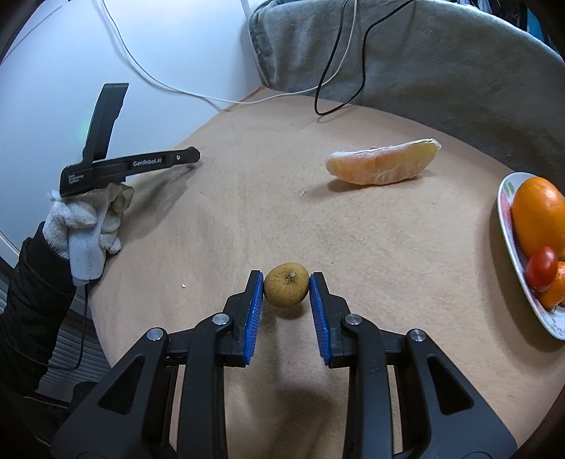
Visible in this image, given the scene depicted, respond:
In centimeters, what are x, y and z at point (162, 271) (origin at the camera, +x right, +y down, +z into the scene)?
(-11.2, 4.4, 17.3)

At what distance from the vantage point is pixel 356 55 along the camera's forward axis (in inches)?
9.00

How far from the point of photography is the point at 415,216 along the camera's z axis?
158mm

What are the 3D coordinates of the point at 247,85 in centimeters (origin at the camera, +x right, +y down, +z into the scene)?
(-7.6, -28.4, 37.8)

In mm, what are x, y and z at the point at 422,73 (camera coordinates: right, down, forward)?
(173, -187, 181)

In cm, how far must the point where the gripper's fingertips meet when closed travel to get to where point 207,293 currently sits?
6.7

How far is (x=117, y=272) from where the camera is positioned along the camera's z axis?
0.184m

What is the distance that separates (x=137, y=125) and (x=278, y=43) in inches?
11.00

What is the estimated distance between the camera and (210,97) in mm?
342

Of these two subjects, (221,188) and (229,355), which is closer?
(229,355)

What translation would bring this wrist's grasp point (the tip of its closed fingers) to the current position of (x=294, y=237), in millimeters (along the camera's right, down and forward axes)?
(7, -25, 42)

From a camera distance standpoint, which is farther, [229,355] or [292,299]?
[292,299]

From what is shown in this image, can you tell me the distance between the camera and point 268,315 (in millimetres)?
135

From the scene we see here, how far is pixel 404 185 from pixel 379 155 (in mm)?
40

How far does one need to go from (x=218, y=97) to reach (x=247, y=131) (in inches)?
5.43

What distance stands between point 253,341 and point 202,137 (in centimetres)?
33.7

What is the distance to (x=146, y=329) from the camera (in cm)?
14.0

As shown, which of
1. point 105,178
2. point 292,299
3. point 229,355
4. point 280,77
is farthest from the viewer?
point 280,77

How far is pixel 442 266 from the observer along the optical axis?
126 mm

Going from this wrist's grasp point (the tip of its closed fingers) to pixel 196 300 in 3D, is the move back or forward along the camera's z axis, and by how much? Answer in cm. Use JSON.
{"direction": "forward", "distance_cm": 2.1}

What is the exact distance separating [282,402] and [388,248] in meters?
0.128

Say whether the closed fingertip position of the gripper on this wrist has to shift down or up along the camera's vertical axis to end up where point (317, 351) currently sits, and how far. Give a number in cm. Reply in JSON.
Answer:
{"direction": "down", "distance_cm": 4.1}

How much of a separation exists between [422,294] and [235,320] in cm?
12.0

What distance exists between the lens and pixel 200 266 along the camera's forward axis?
17.0 cm

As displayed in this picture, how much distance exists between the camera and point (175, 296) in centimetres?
15.5

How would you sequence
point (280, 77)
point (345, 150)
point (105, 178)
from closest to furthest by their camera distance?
point (105, 178) < point (345, 150) < point (280, 77)
